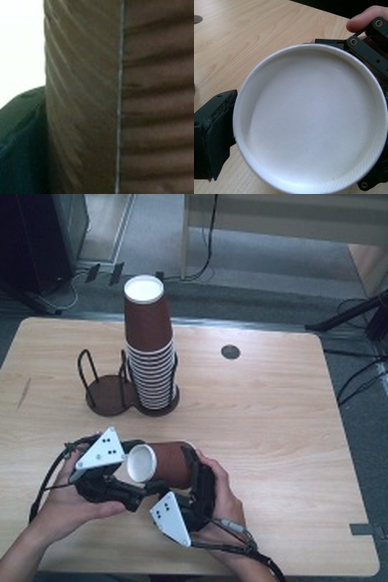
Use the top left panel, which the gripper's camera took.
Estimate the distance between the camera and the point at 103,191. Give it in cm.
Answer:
6.1 cm.
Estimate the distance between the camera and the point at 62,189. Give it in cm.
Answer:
7.2 cm.
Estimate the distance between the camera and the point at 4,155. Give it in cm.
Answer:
7.2 cm.
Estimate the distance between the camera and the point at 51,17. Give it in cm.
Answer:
6.3 cm.
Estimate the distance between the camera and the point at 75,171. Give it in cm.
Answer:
6.6 cm.
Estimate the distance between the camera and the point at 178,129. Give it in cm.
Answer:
5.1 cm.
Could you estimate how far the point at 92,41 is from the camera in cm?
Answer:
5.5 cm.
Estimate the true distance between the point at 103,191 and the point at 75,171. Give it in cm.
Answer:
0.7 cm.
